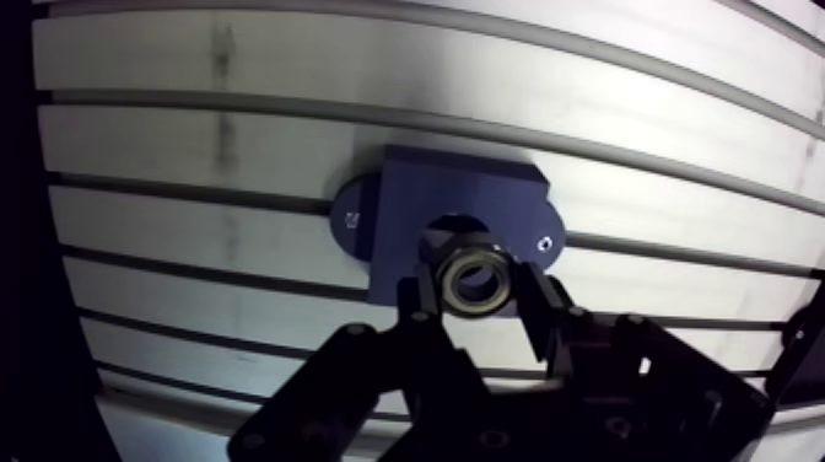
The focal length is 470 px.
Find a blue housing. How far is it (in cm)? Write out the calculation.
Pixel: (405, 209)
Edge pixels: (334, 239), (547, 187)
Span in the image = sqrt((547 - 334)**2 + (239 - 187)**2) = 219 px
Actual span ~ 10.5 cm
Depth = focal length * actual span / span in the image = 470 * 10.5 / 219 = 22.5 cm
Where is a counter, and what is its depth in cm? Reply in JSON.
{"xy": [184, 148], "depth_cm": 22.0}
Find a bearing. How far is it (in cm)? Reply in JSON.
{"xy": [476, 281], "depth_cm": 18.7}
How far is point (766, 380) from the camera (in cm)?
30.0
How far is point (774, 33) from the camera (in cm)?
18.0
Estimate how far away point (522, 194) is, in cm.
20.5
